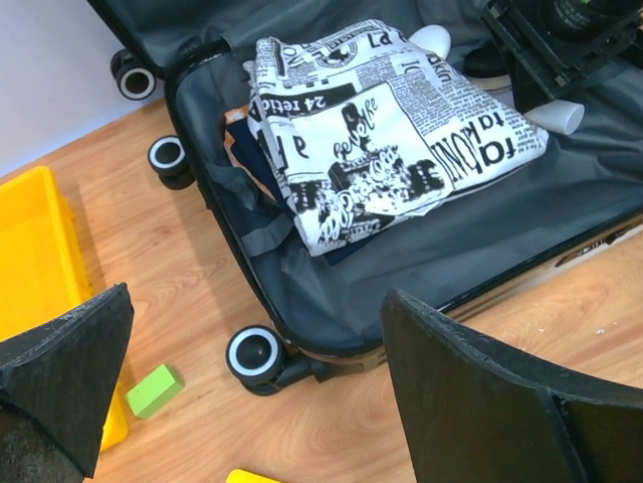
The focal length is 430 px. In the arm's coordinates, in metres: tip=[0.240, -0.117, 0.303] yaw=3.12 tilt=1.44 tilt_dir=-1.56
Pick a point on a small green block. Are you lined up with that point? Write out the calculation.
Small green block: pixel (159, 387)
Going straight down, the gripper lands at: (335, 428)
Offset right in the image: about -0.163 m
Offset up in the image: about 0.037 m
Image right, in the arm's axes = (cos(yaw), sin(yaw)) = (cos(3.12), sin(3.12)) = (-1.000, 0.022)
Image up, in the arm's axes = (-sin(yaw), cos(yaw)) = (-0.022, -1.000)
Move = offset right * image right + offset up * image up = -0.163 * (-1.000, 0.022) + 0.037 * (-0.022, -1.000) = (0.162, -0.041) m
New position = tip + move = (0.240, -0.117) + (0.162, -0.041) = (0.402, -0.158) m
Length of the move = sqrt(0.162^2 + (-0.041)^2) = 0.167 m
Lined up (within 0.02 m)? 0.167 >= 0.02, so no
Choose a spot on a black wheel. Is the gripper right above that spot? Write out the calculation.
Black wheel: pixel (256, 349)
Going straight down, the gripper lands at: (335, 428)
Offset right in the image: about -0.059 m
Offset up in the image: about 0.060 m
Image right, in the arm's axes = (cos(yaw), sin(yaw)) = (cos(3.12), sin(3.12)) = (-1.000, 0.022)
Image up, in the arm's axes = (-sin(yaw), cos(yaw)) = (-0.022, -1.000)
Move = offset right * image right + offset up * image up = -0.059 * (-1.000, 0.022) + 0.060 * (-0.022, -1.000) = (0.058, -0.061) m
New position = tip + move = (0.240, -0.117) + (0.058, -0.061) = (0.298, -0.178) m
Length of the move = sqrt(0.058^2 + (-0.061)^2) = 0.084 m
Lined up (within 0.02 m)? 0.084 >= 0.02, so no
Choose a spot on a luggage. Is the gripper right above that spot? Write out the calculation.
Luggage: pixel (507, 235)
Going straight down, the gripper lands at: (335, 428)
Offset right in the image: about 0.171 m
Offset up in the image: about 0.144 m
Image right, in the arm's axes = (cos(yaw), sin(yaw)) = (cos(3.12), sin(3.12)) = (-1.000, 0.022)
Image up, in the arm's axes = (-sin(yaw), cos(yaw)) = (-0.022, -1.000)
Move = offset right * image right + offset up * image up = 0.171 * (-1.000, 0.022) + 0.144 * (-0.022, -1.000) = (-0.174, -0.140) m
New position = tip + move = (0.240, -0.117) + (-0.174, -0.140) = (0.066, -0.257) m
Length of the move = sqrt((-0.174)^2 + (-0.140)^2) = 0.223 m
Lined up (within 0.02 m)? 0.223 >= 0.02, so no
